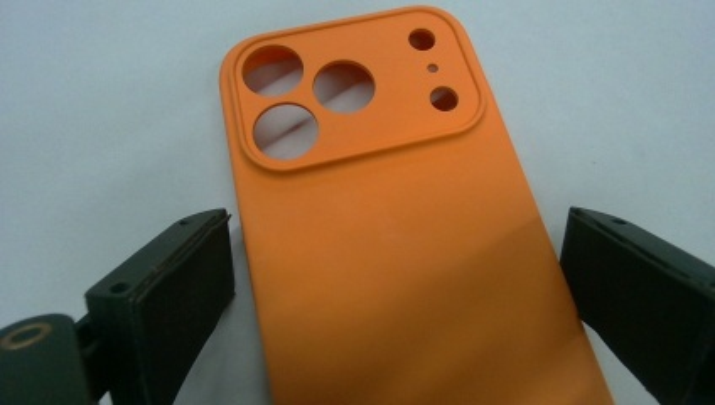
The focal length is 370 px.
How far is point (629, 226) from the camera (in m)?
0.073
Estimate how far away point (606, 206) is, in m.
0.107
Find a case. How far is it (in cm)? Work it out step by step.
Pixel: (405, 253)
Edges: (248, 252), (533, 201)
Span in pixels = √((533 - 248)² + (252 - 201)²) = 290 px
Actual span ≈ 7.4 cm
Depth = focal length × actual span / span in pixels = 370 × 7.4 / 290 = 9.4 cm
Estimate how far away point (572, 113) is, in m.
0.116
